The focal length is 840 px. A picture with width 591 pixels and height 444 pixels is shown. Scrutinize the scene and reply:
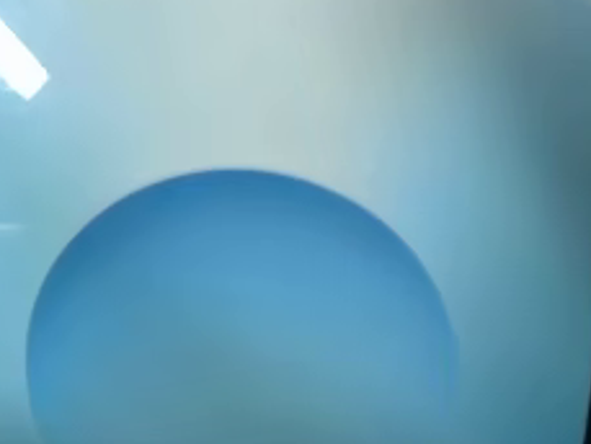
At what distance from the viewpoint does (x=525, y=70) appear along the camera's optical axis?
0.073 m

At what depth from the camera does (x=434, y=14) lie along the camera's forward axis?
72 millimetres

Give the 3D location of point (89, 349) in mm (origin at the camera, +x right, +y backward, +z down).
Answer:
(-20, -78, 12)

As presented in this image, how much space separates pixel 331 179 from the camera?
7.4 cm

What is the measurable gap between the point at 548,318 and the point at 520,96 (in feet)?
0.069

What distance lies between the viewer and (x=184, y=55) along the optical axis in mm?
72

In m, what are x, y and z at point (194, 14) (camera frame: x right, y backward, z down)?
(-0.008, -0.071, -0.017)

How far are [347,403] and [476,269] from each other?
1.8cm

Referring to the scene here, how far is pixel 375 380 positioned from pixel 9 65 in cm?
4.3

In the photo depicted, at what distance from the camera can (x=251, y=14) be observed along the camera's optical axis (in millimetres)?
71

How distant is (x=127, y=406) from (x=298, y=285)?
0.021m

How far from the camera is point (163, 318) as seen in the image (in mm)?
78

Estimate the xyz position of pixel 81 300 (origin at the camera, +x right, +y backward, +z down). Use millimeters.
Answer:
(-20, -77, 7)

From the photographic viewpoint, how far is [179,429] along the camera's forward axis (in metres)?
0.080

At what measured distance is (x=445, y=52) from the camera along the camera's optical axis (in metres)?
0.072

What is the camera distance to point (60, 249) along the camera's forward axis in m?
0.076

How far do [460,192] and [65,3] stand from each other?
3.7cm

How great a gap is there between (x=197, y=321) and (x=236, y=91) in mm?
21
